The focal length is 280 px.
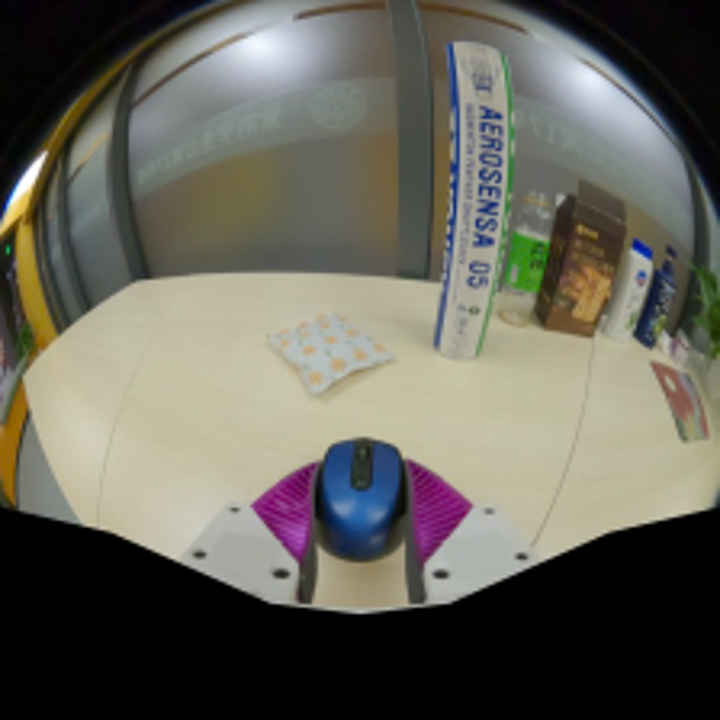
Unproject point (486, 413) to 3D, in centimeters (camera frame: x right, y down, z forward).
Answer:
(13.1, 5.6, 26.8)

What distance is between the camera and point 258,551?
2.79 inches

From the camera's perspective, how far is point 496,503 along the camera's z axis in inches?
7.56

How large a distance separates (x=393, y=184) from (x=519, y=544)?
0.601m

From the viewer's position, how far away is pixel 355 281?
51.7cm

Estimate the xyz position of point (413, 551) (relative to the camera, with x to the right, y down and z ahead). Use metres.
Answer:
(0.019, 0.069, 0.083)

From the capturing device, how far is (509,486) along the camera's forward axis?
201mm

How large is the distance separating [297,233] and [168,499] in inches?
23.88

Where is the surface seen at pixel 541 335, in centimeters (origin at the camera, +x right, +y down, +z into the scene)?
(28.1, -3.6, 37.1)

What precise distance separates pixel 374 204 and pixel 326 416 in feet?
1.538

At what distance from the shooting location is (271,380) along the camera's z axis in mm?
317

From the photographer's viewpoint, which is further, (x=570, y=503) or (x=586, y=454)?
(x=586, y=454)

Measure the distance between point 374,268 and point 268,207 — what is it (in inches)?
11.91

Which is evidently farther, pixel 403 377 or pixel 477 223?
pixel 403 377

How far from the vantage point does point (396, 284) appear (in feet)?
1.656

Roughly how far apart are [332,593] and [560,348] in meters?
0.421

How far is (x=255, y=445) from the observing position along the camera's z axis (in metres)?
0.248

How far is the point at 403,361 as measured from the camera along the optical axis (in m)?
0.335

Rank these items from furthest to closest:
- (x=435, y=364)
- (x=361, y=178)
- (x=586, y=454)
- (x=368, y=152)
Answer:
(x=361, y=178) → (x=368, y=152) → (x=435, y=364) → (x=586, y=454)

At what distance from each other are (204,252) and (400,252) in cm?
58.4

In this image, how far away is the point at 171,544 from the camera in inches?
6.17

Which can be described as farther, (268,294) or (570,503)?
(268,294)

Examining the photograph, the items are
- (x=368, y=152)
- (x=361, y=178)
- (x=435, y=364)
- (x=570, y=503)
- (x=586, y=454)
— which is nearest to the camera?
(x=570, y=503)
